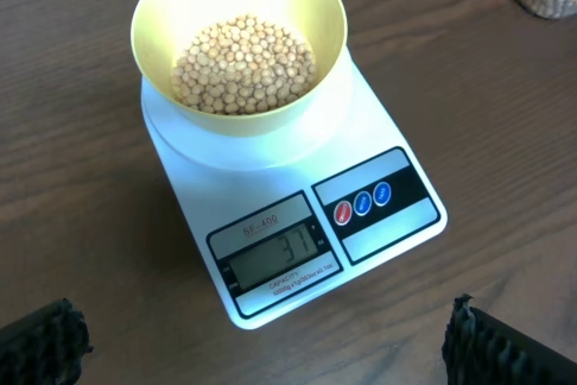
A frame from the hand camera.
What is the forward (approach-axis) distance from the jaw tips to the pale-yellow bowl at x=240, y=51?
A. 12 cm B. 19 cm
B.
Give me the in-plane correction for aiming the gripper at the pale-yellow bowl at x=240, y=51.
A. left: 2 cm, up: 4 cm B. left: 2 cm, down: 4 cm
A.
Figure out whether the white scale at x=241, y=187 lies left or right of the hand.
A. left B. right
A.
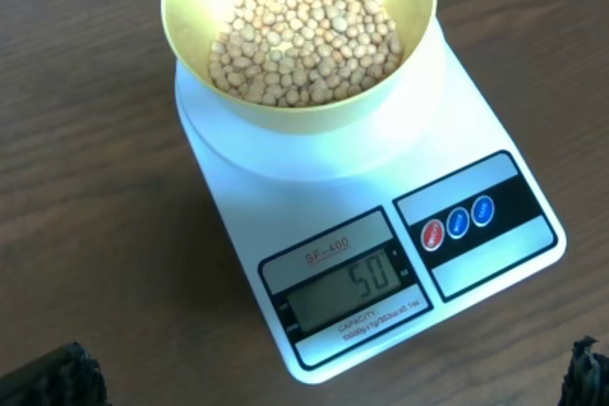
What is the forward (approach-axis) distance from the jaw tips to the white rectangular digital scale at x=432, y=139?
A. 17 cm B. 11 cm
A.
Figure out whether the white rectangular digital scale at x=432, y=139 lies left or right of the hand.
A. left B. right
B.
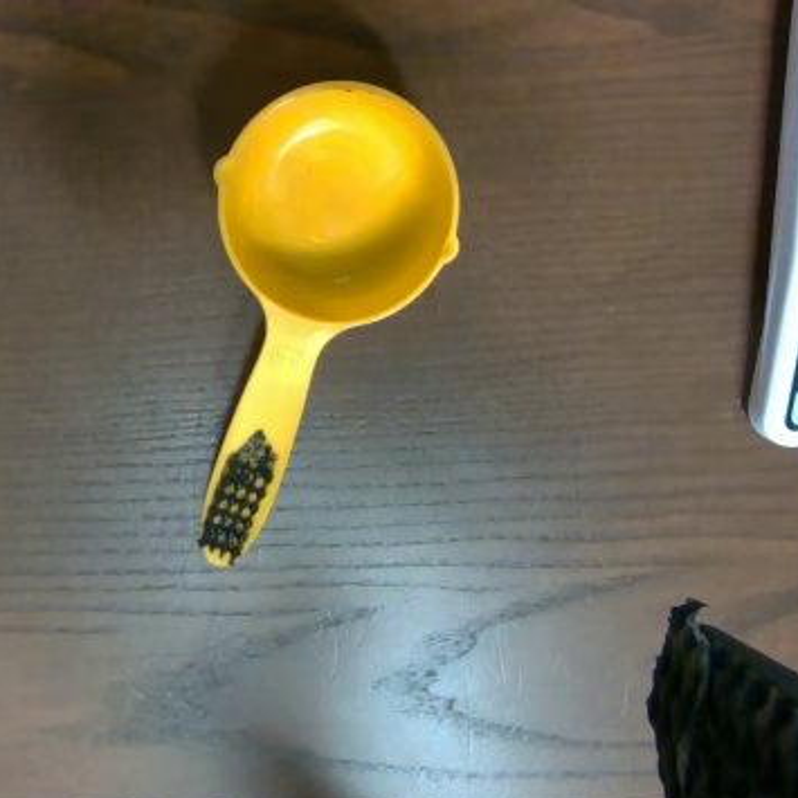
What is the forward (approach-axis) distance from the jaw tips to the yellow spoon at x=333, y=192?
A. 15 cm B. 22 cm
A.
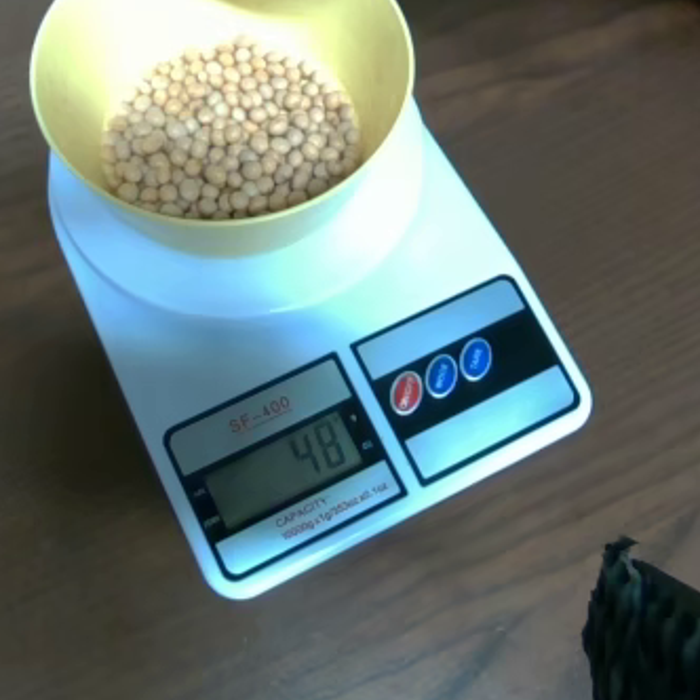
What is the forward (approach-axis) distance from the jaw tips to the white scale at x=125, y=336?
A. 15 cm B. 23 cm C. 36 cm
A.
